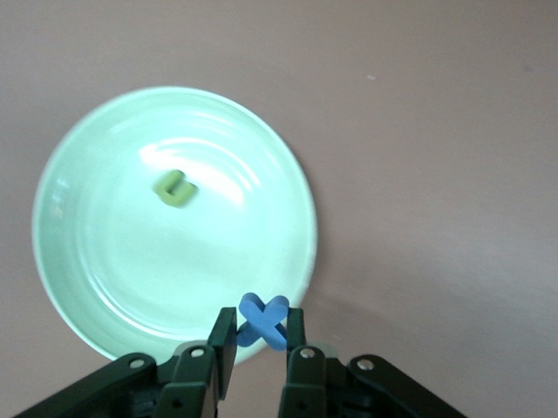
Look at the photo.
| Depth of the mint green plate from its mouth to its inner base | 22 mm |
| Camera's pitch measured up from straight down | 4 degrees |
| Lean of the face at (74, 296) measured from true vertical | 43 degrees |
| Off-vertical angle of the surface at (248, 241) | 88 degrees |
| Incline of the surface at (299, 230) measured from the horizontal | 45 degrees |
